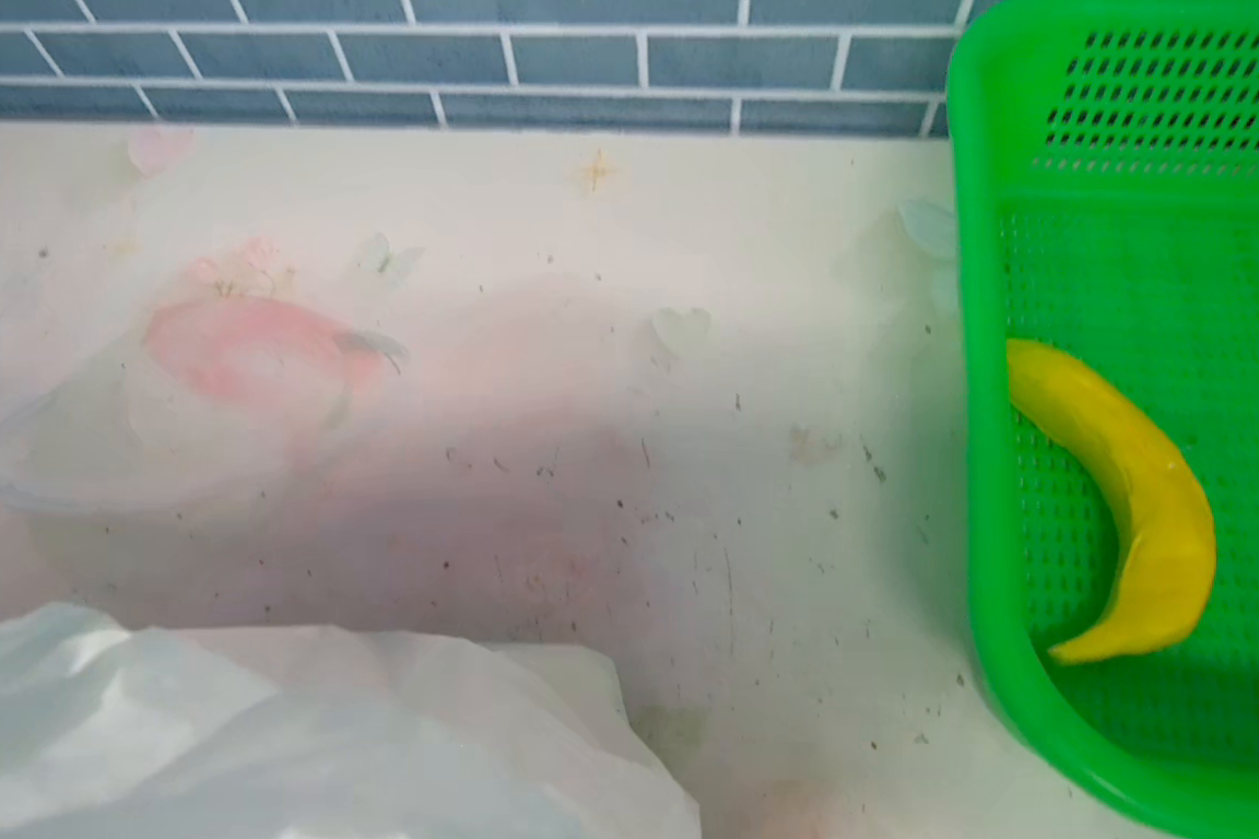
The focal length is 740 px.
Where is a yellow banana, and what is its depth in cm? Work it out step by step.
Location: (1142, 474)
Endpoints: (1099, 376), (1141, 652)
Span in pixels = √((1141 − 1099)² + (652 − 376)²) = 279 px
Actual span ≈ 12.0 cm
Distance from the camera = focal length × actual span / span in pixels = 740 × 12.0 / 279 = 31.8 cm
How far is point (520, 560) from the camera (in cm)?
38.4
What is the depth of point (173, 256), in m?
0.51
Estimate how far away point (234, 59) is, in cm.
56.5
